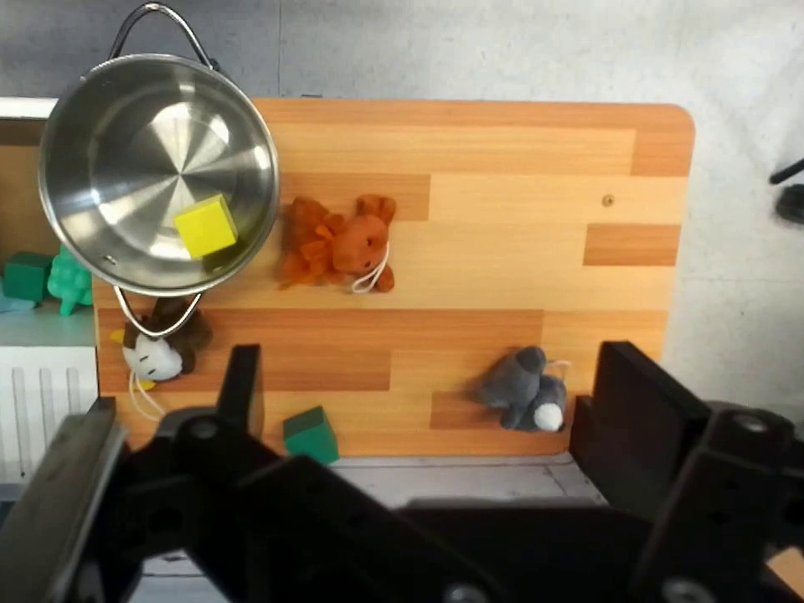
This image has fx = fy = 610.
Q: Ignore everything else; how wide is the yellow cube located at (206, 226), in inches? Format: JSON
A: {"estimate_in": 1.4}
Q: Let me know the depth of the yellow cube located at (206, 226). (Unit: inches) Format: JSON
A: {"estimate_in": 15.1}
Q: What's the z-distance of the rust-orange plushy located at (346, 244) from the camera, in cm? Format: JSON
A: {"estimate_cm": 39.3}
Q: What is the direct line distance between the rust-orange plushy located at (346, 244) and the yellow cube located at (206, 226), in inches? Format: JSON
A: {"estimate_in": 3.5}
